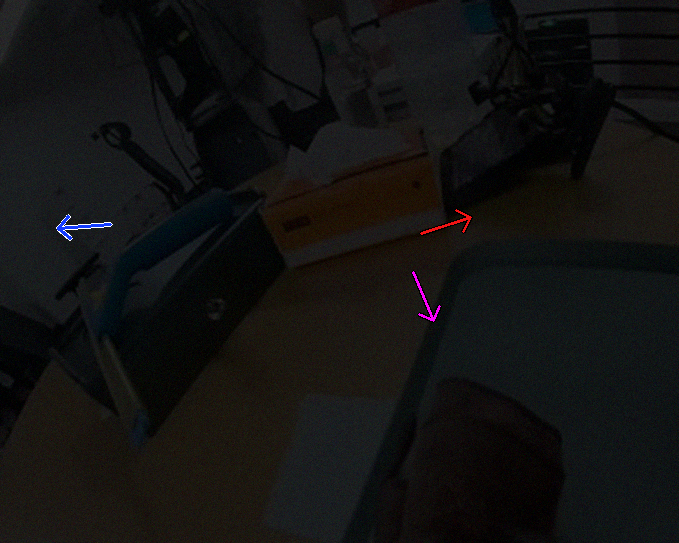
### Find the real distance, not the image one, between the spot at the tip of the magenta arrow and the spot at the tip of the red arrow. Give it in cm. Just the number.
14.1

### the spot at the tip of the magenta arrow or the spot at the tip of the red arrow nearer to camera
spot at the tip of the magenta arrow

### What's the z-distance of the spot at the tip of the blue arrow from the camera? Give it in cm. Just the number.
301.2

